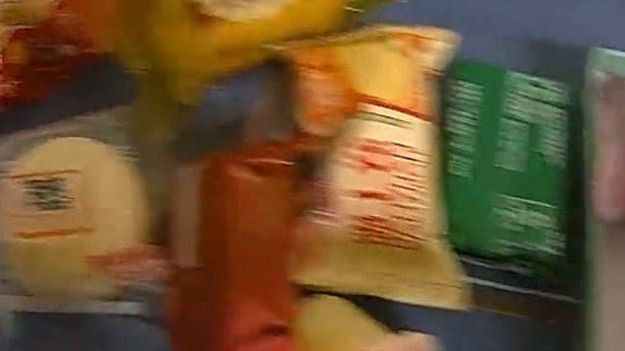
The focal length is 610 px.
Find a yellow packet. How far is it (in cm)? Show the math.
Position in the image: (365, 88)
Opposite edges: (368, 27), (380, 297)
Apparent span = √((380 - 368)² + (297 - 27)²) = 270 px
Physical span ≈ 9.2 cm
Depth = focal length × physical span / apparent span = 610 × 9.2 / 270 = 20.8 cm
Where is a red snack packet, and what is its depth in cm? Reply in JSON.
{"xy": [47, 17], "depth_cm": 20.9}
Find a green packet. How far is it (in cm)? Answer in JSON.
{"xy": [508, 123], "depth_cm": 20.7}
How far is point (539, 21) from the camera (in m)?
0.254
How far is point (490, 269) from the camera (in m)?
0.213
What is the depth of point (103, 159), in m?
0.192
